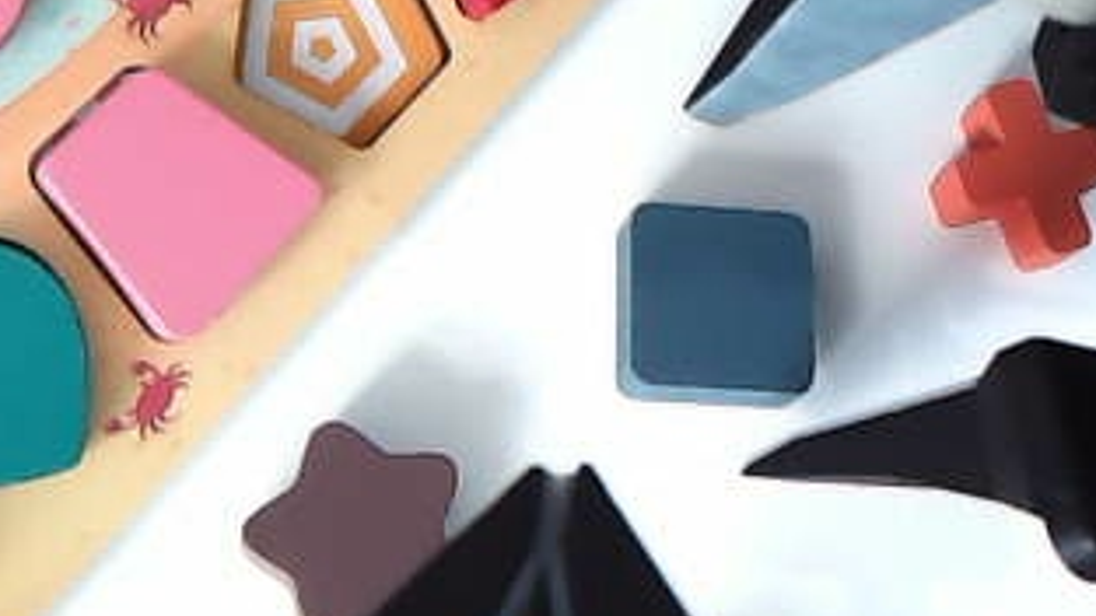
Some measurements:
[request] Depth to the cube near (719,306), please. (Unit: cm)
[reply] Depth: 26.6 centimeters.
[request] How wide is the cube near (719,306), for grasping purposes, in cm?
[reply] roughly 3.5 centimeters
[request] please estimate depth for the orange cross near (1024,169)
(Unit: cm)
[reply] The orange cross near (1024,169) sits about 28.8 centimeters away.
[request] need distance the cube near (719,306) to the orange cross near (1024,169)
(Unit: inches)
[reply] It comes to 2.6 inches.
